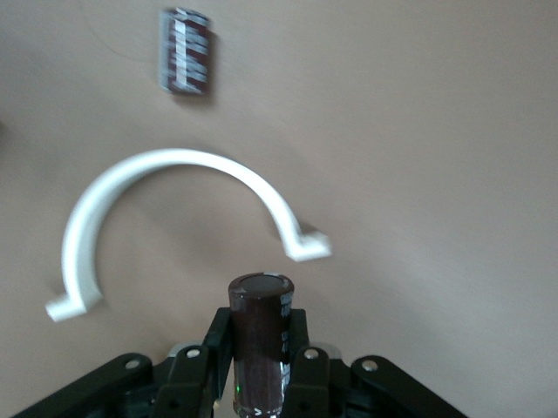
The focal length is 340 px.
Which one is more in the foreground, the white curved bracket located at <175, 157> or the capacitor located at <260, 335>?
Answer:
the capacitor
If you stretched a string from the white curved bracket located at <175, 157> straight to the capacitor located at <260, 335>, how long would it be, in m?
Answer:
around 0.135 metres
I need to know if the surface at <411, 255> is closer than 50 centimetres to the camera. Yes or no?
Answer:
yes
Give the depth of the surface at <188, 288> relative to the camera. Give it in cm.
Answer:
around 25.2 centimetres
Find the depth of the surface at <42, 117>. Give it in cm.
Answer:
around 23.0 centimetres
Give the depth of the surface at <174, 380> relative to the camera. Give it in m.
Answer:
around 0.099 metres
